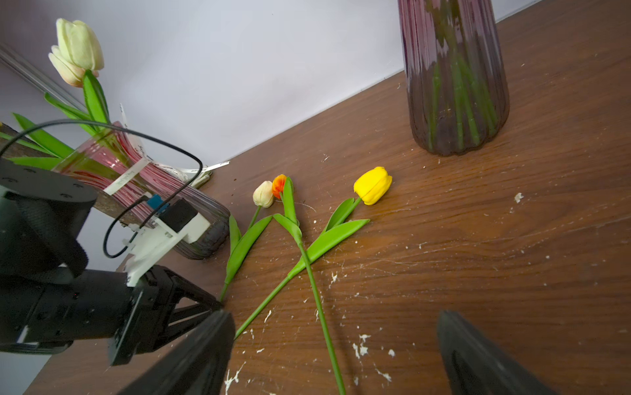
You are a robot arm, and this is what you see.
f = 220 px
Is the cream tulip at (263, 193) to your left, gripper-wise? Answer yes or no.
Yes
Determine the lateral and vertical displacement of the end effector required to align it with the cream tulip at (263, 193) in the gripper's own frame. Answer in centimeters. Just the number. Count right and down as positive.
-10.8, 7.7
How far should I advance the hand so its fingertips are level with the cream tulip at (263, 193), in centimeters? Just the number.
28.4
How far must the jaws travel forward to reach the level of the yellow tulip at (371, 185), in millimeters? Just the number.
174
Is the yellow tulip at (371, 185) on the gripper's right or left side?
right
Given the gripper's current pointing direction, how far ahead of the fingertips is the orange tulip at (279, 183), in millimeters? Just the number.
286
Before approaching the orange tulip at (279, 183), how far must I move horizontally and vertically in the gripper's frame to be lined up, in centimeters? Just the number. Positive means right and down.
-7.9, 6.0
